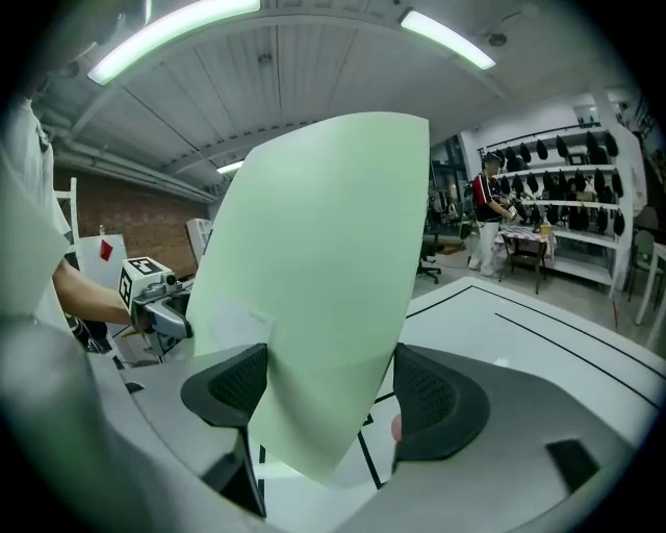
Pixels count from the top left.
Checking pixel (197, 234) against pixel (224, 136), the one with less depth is pixel (224, 136).
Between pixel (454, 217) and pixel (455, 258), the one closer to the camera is pixel (455, 258).
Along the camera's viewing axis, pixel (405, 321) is 30 cm out.
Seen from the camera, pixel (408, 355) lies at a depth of 7 cm.
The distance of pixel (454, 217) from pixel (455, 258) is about 155 cm.
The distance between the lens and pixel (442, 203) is 471 cm.
